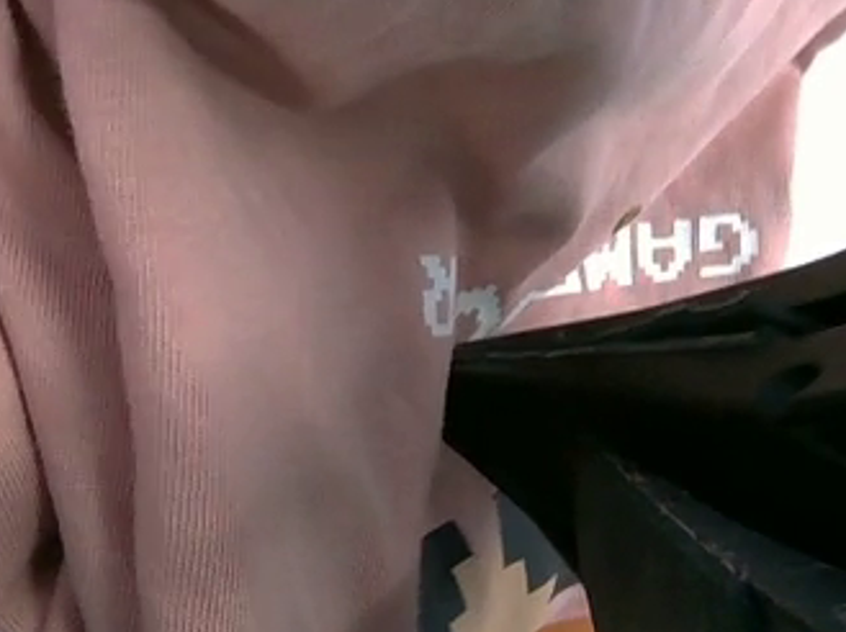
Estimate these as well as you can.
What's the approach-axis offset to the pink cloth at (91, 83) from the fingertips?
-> 9 mm
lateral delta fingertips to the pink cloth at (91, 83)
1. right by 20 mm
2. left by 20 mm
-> 2. left by 20 mm
